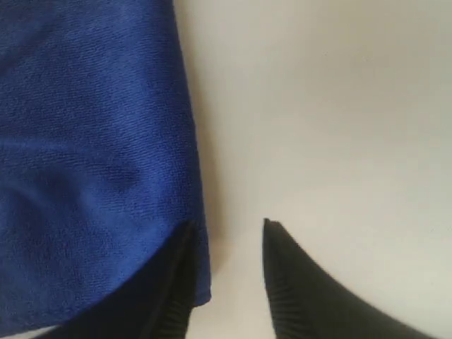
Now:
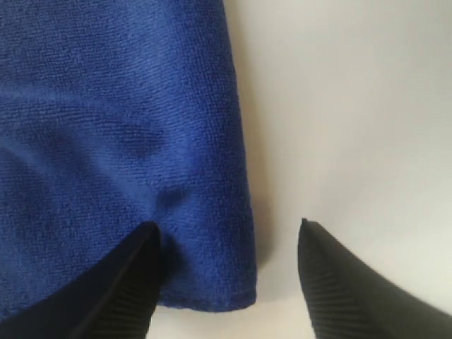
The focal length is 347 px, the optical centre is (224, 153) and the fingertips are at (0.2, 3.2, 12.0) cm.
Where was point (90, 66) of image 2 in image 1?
[81, 120]
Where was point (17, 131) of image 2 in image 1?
[25, 174]
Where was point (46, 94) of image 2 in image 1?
[46, 144]
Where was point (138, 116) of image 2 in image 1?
[119, 159]
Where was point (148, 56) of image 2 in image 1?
[127, 113]
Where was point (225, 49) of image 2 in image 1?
[187, 108]
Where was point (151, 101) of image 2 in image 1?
[129, 147]
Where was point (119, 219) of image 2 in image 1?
[103, 241]
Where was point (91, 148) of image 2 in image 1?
[82, 185]
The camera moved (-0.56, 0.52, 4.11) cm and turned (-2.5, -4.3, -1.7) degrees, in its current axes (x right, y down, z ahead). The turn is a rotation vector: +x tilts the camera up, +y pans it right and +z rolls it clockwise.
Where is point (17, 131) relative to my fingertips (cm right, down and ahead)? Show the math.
Same point in image 1: (25, 174)
Lens distortion: small
Corrected for the turn = (25, 174) rotated by (2.5, 4.3, 1.7) degrees = (58, 153)
Shift in x = 58 − 17 = 41 px
Pixels from centre = 58 − 224 = -166 px
Depth = (focal length × move right − pixels from centre × move ahead) / shift = (347 × (-0.56) − (-166) × 4.11) / 41 = (-194.32 − (-682.26)) / 41 = 487.94 / 41 = 11.9 cm
Right of the camera = (x − centre x) × depth / focal length = (17 − 224) × 11.9 / 347 = -7.1 cm
Down from the camera = (y − centre y) × depth / focal length = (131 − 153) × 11.9 / 347 = -0.8 cm
From the fingertips = (right, down, depth) − fingertips = (-7.1, -0.8, 11.9) − (0.2, 3.2, 12.0) = (-7.3, -4.0, -0.1) cm
Would the fingertips close on that exact spot? no
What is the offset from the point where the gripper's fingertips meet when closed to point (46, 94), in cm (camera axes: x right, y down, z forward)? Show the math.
Same point in image 1: (46, 144)
Lens distortion: small
Corrected for the turn = (46, 144) rotated by (2.5, 4.3, 1.7) degrees = (78, 125)
Shift in x = 78 − 46 = 32 px
Pixels from centre = 78 − 224 = -146 px
Depth = (focal length × move right − pixels from centre × move ahead) / shift = (347 × (-0.56) − (-146) × 4.11) / 32 = (-194.32 − (-600.06)) / 32 = 405.74 / 32 = 12.7 cm
Right of the camera = (x − centre x) × depth / focal length = (46 − 224) × 12.7 / 347 = -6.5 cm
Down from the camera = (y − centre y) × depth / focal length = (94 − 153) × 12.7 / 347 = -2.2 cm
From the fingertips = (right, down, depth) − fingertips = (-6.5, -2.2, 12.7) − (0.2, 3.2, 12.0) = (-6.7, -5.4, 0.7) cm
Would the fingertips close on that exact spot? no
